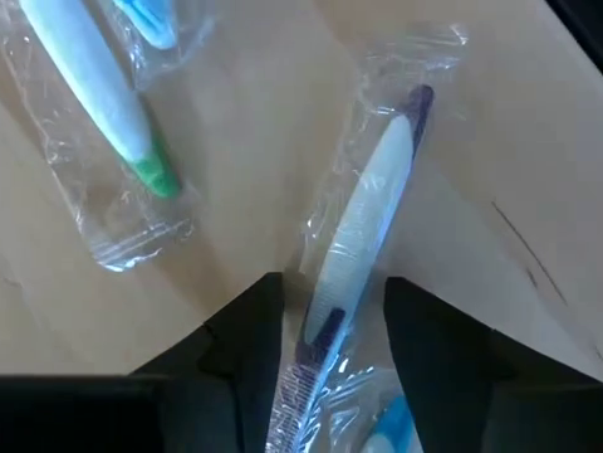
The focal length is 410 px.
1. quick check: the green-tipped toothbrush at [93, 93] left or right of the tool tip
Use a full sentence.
Relative to the gripper, the green-tipped toothbrush at [93, 93] is on the left.
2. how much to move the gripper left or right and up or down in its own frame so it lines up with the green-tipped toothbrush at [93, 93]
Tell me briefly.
You'd move 59 millimeters left and 53 millimeters up.
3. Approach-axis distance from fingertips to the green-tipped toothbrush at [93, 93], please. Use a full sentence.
The forward distance from the fingertips along the gripper's pointing direction to the green-tipped toothbrush at [93, 93] is 6 millimeters.
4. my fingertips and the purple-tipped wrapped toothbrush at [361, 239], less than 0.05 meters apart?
yes
